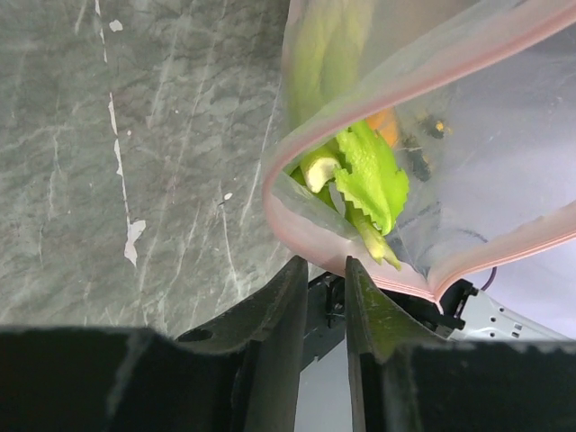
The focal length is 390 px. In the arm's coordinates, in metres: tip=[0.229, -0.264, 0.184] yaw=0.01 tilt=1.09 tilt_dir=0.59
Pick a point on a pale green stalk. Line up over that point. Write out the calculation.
Pale green stalk: at (375, 241)
Going straight down, the gripper lands at: (94, 188)
Gap right in the image ≈ 0.021 m
Gap up in the image ≈ 0.003 m
Image right, in the arm's axes = (cos(yaw), sin(yaw)) = (cos(0.01), sin(0.01)) = (1.000, 0.010)
Image up, in the arm's axes = (-sin(yaw), cos(yaw)) = (-0.010, 1.000)
Move = gap right * image right + gap up * image up = 0.021 * (1.000, 0.010) + 0.003 * (-0.010, 1.000) = (0.021, 0.003) m
New position = tip + move = (0.229, -0.264) + (0.021, 0.003) = (0.250, -0.261) m
Distance to move = sqrt(0.021^2 + 0.003^2) = 0.021 m
Already lined up (within 0.02 m)? 0.021 >= 0.02, so no
